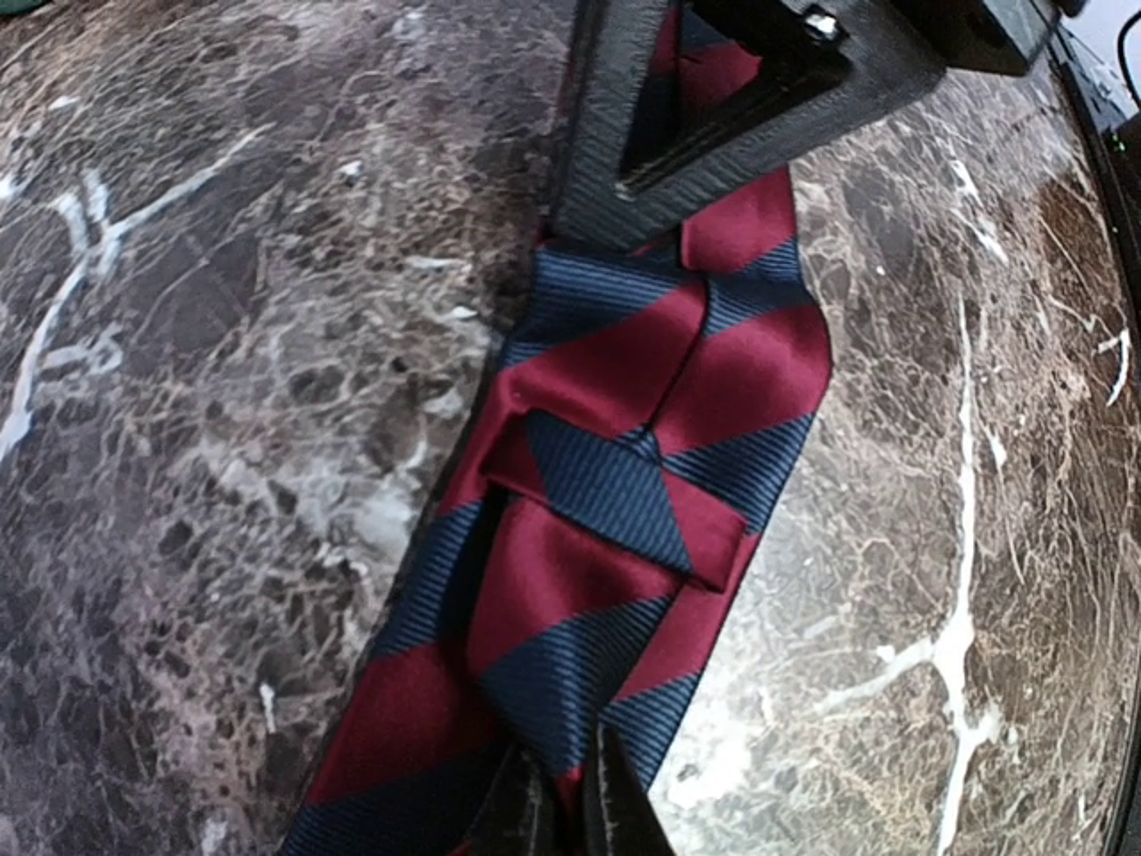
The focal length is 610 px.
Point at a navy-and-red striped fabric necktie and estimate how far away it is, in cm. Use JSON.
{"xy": [655, 393], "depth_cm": 11.0}
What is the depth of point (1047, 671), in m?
0.124
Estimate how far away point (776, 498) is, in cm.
11.4
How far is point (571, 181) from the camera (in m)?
0.106
